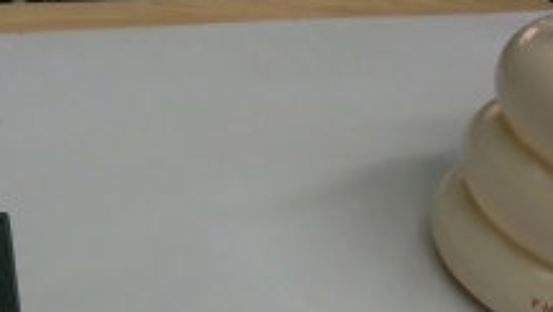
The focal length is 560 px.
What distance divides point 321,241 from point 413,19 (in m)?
0.312

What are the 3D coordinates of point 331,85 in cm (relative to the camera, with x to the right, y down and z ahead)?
(3.4, -4.4, 36.2)

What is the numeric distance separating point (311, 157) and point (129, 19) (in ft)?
0.742

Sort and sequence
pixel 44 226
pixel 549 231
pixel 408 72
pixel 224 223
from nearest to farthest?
pixel 549 231
pixel 44 226
pixel 224 223
pixel 408 72

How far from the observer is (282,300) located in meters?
0.205

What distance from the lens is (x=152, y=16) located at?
1.477ft

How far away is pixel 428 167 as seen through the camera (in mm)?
303

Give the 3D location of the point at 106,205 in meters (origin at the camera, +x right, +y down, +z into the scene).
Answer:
(-0.072, 0.021, 0.230)

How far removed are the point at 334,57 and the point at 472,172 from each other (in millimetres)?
200

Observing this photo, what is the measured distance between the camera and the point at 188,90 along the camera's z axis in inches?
12.71

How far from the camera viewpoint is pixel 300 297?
0.685ft

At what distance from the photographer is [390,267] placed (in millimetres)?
232

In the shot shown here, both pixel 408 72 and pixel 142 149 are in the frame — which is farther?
pixel 408 72

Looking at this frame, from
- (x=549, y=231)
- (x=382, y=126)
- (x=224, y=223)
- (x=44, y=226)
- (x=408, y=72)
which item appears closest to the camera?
(x=549, y=231)

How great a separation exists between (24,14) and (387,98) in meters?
0.272

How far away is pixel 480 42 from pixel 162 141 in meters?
0.309

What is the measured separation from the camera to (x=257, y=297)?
0.204 metres

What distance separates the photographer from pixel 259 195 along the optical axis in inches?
10.05

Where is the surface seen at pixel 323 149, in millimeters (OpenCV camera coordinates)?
(24, -3, 298)

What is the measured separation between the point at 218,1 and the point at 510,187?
1.199 ft

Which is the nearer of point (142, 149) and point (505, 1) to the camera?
point (142, 149)

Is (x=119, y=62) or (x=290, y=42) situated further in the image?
(x=290, y=42)

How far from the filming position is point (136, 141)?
0.894 ft
